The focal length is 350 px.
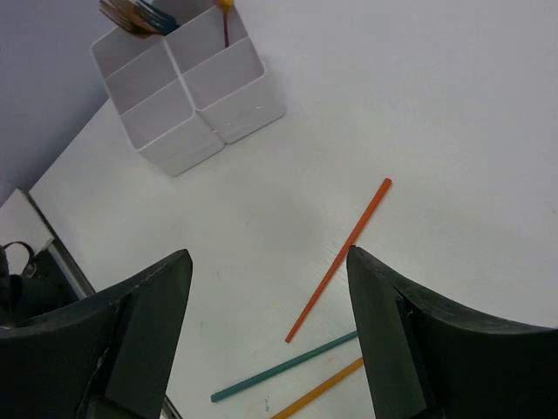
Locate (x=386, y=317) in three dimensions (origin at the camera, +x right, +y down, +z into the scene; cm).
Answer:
(2.9, 2.9, 9.4)

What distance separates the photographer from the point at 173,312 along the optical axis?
0.402 ft

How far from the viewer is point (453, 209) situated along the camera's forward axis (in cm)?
31.2

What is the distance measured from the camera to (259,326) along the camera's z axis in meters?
0.339

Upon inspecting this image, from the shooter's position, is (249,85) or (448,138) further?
(249,85)

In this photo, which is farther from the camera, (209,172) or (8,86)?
(8,86)

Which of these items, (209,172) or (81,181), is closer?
(209,172)

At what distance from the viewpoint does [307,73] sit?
456mm

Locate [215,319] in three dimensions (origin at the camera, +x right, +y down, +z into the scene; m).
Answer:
(-0.068, 0.112, 0.361)

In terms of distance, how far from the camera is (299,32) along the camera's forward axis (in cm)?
49.8

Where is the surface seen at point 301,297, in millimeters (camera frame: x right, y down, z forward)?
(20, 82, 334)

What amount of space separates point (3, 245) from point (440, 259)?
0.648 meters

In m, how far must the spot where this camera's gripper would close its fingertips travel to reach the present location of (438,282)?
0.204

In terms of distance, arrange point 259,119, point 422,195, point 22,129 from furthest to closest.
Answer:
point 22,129, point 259,119, point 422,195

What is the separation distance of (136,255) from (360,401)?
315 millimetres

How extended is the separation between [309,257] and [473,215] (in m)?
0.155

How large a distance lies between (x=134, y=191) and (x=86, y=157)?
0.158 metres

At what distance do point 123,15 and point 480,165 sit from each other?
1.347ft

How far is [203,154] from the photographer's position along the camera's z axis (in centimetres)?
45.2

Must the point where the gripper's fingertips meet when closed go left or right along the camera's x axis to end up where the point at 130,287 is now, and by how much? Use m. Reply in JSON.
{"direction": "left", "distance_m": 0.038}

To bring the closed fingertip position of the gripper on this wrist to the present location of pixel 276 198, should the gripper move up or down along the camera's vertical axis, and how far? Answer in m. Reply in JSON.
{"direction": "up", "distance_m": 0.035}

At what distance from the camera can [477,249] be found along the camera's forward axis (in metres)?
0.291

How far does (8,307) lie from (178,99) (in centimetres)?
30.2

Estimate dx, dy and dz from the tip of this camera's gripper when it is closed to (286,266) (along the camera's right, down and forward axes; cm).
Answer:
(1.1, 3.7, 20.5)

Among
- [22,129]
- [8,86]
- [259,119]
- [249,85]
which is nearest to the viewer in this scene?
[249,85]

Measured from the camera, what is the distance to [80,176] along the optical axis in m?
0.563

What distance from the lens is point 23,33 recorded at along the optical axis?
0.531m
